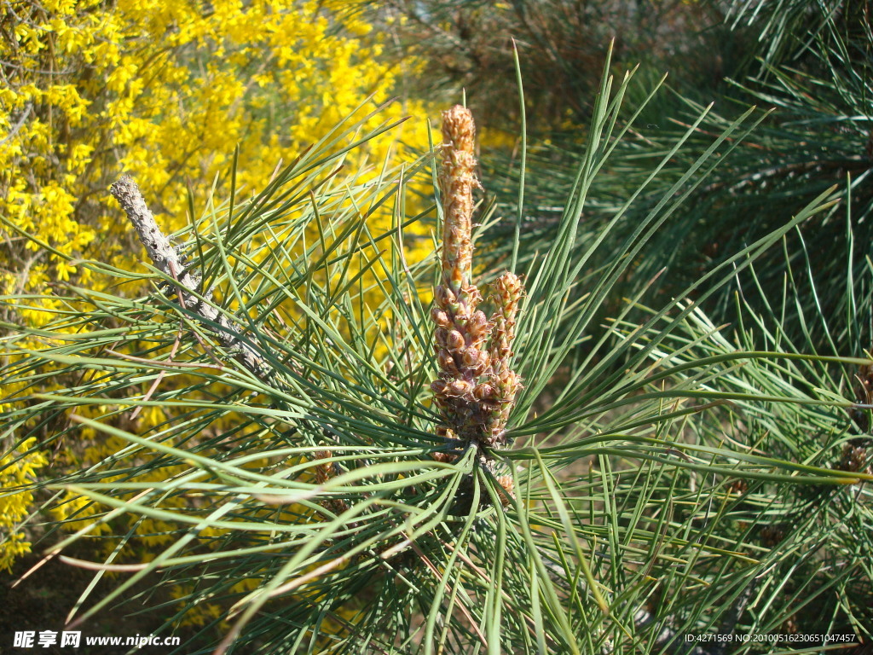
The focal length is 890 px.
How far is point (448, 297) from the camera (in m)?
0.247
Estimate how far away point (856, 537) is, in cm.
32.1
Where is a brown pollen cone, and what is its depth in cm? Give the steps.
Pixel: (458, 286)
Opposite edges: (458, 106), (460, 438)
Span in the image = √((460 - 458)² + (438 - 106)²) = 332 px
True span ≈ 9.2 cm
Distance from the camera = focal length × true span / span in the image = 890 × 9.2 / 332 = 24.7 cm
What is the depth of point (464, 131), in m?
0.234
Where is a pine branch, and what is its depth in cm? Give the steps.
Pixel: (185, 278)
Opposite edges: (115, 183), (262, 379)
Span in the image = √((262 - 115)² + (379 - 183)²) = 245 px
True span ≈ 7.3 cm
Distance from the camera = focal length × true span / span in the image = 890 × 7.3 / 245 = 26.5 cm
